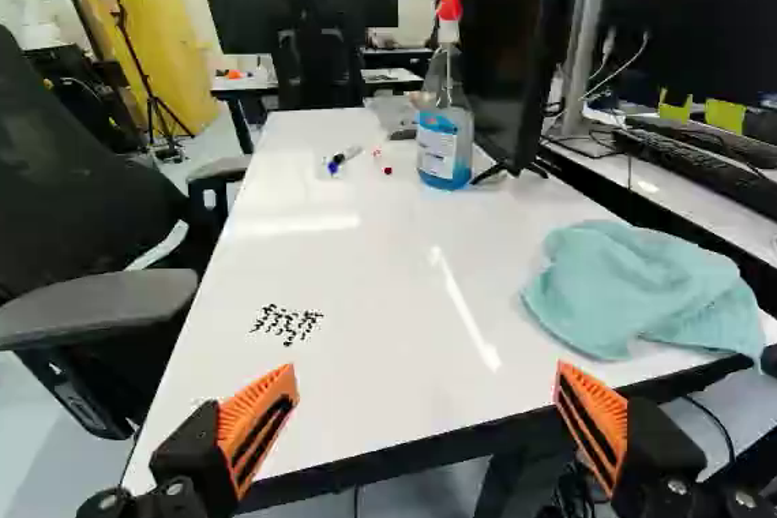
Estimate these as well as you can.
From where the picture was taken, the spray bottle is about 52.7 cm away.
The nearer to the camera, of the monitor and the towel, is the towel.
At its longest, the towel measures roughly 22.7 cm.
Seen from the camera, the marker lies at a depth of 69.5 cm.
